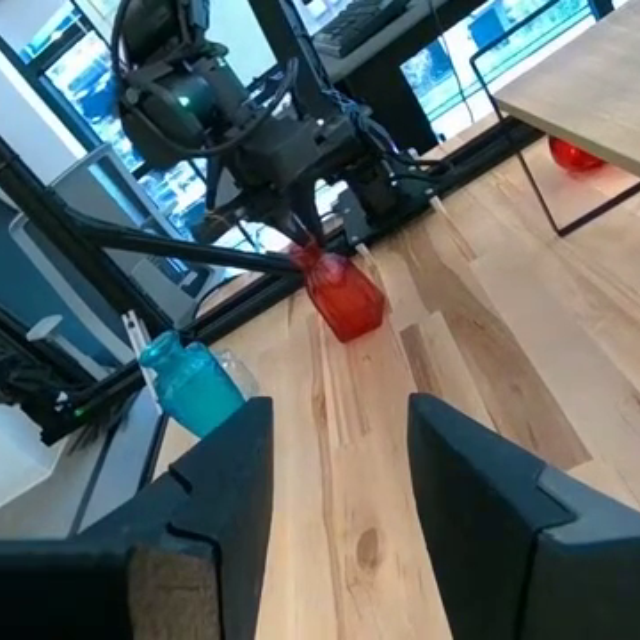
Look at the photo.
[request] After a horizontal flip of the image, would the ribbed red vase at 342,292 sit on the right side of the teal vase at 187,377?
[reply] no
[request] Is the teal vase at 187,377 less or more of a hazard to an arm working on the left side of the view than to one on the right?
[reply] more
